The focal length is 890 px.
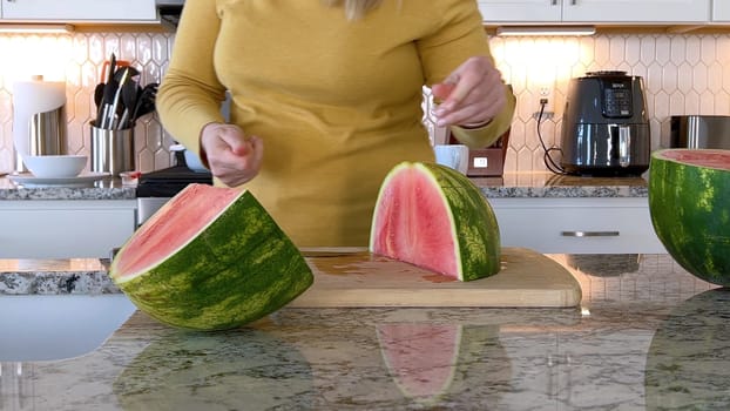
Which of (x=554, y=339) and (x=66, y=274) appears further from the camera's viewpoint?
(x=66, y=274)

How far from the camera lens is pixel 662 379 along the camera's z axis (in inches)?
24.1

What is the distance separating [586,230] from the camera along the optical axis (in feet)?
8.45

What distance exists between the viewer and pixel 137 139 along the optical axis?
311 centimetres

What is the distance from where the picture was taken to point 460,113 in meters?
1.06

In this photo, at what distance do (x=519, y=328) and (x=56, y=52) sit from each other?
2.66 m

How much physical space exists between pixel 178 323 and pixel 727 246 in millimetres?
553

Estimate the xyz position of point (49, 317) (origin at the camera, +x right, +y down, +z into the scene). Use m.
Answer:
(-0.38, 0.14, 1.08)

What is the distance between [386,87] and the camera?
140 cm

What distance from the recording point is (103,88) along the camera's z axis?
117 inches

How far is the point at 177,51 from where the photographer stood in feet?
4.77

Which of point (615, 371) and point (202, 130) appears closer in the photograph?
point (615, 371)

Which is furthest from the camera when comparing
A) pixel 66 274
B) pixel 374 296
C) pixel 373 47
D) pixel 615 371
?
pixel 373 47

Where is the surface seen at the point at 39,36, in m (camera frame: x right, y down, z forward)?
(-1.12, -0.58, 3.07)

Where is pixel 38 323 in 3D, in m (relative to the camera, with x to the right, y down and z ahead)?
(-0.40, 0.14, 1.08)

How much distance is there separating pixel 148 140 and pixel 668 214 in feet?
7.97

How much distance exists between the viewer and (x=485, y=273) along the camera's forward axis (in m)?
0.95

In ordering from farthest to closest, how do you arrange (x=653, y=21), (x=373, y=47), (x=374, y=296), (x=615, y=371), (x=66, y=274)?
1. (x=653, y=21)
2. (x=373, y=47)
3. (x=66, y=274)
4. (x=374, y=296)
5. (x=615, y=371)

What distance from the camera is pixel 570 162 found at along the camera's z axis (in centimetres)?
288

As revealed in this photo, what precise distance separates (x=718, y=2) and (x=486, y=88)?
208 cm

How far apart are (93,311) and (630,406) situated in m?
0.73

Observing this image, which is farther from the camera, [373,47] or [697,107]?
[697,107]

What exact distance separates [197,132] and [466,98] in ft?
1.39
